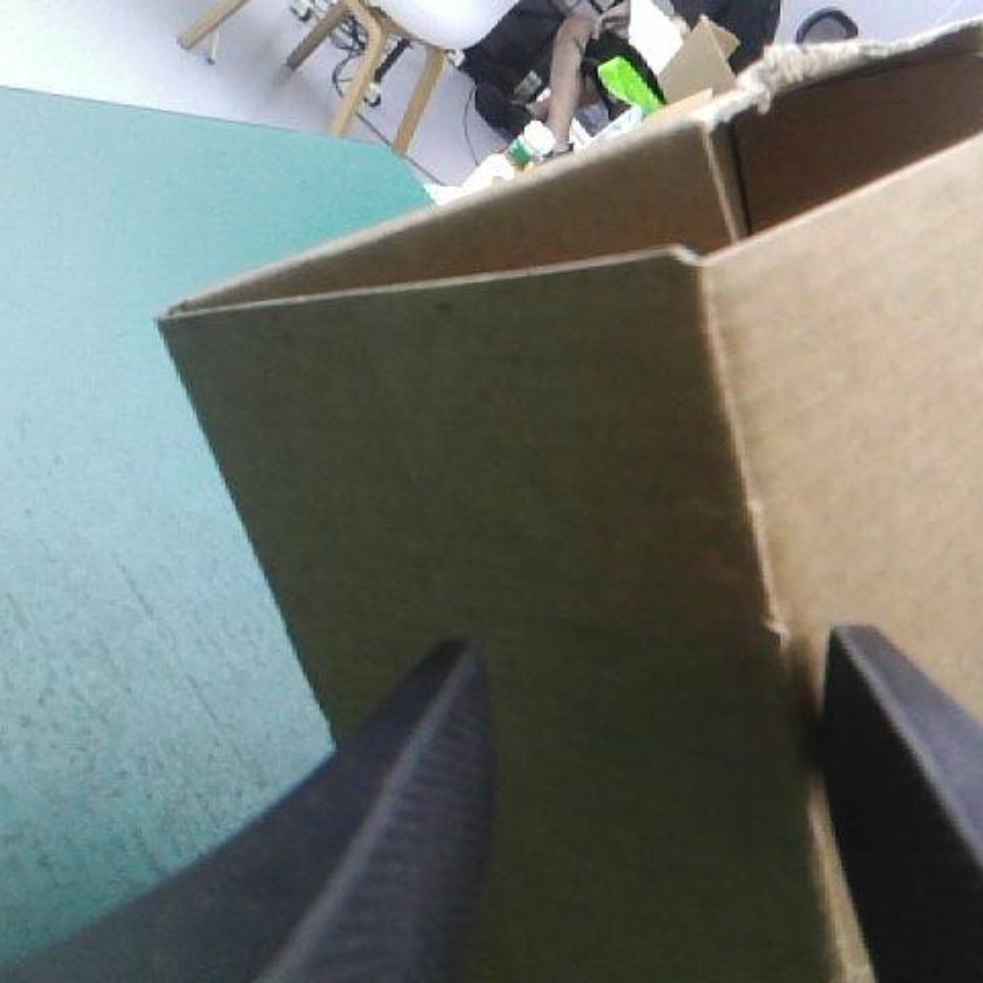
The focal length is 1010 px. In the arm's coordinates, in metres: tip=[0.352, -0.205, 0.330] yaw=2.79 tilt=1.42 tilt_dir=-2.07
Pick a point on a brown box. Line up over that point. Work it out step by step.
Brown box: at (613, 410)
Spot straight below the gripper: (658, 706)
Gap right in the image ≈ -0.026 m
Gap up in the image ≈ 0.015 m
Image right, in the arm's axes = (cos(yaw), sin(yaw)) = (cos(2.79), sin(2.79)) = (-0.939, 0.344)
Image up, in the arm's axes = (-sin(yaw), cos(yaw)) = (-0.344, -0.939)
Move = gap right × image right + gap up × image up = -0.026 × (-0.939, 0.344) + 0.015 × (-0.344, -0.939) = (0.019, -0.023) m
New position = tip + move = (0.352, -0.205) + (0.019, -0.023) = (0.371, -0.228) m
Distance to move = √(0.019² + (-0.023)²) = 0.030 m
Lined up already (within 0.02 m)? 0.030 ≥ 0.02, so no
